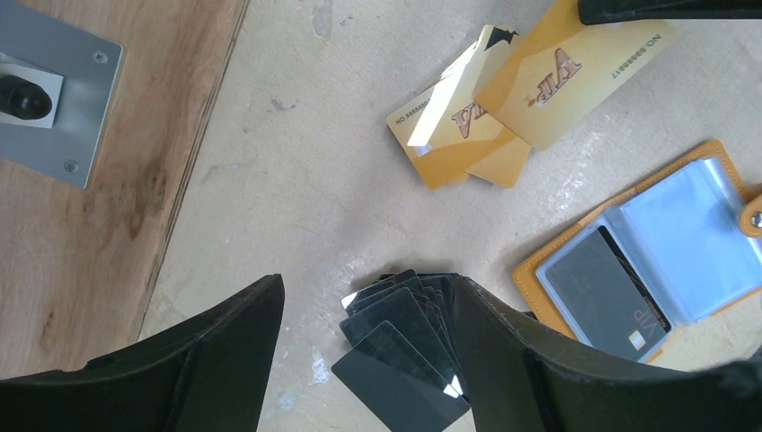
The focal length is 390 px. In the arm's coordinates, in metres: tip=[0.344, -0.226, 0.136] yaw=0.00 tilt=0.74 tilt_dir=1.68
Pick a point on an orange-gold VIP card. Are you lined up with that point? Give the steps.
Orange-gold VIP card: pixel (456, 141)
Spot straight below the gripper: (390, 236)
Gap right in the image ≈ 0.041 m
Gap up in the image ≈ 0.063 m
Image right, in the arm's axes = (cos(yaw), sin(yaw)) = (cos(0.00), sin(0.00)) = (1.000, 0.000)
Image up, in the arm's axes = (-sin(yaw), cos(yaw)) = (0.000, 1.000)
Move = gap right × image right + gap up × image up = 0.041 × (1.000, 0.000) + 0.063 × (0.000, 1.000) = (0.041, 0.063) m
Target = tip + move = (0.344, -0.226) + (0.041, 0.063) = (0.385, -0.163) m
Length of the move = √(0.041² + 0.063²) = 0.075 m
Lined up (within 0.02 m)? 0.075 ≥ 0.02, so no
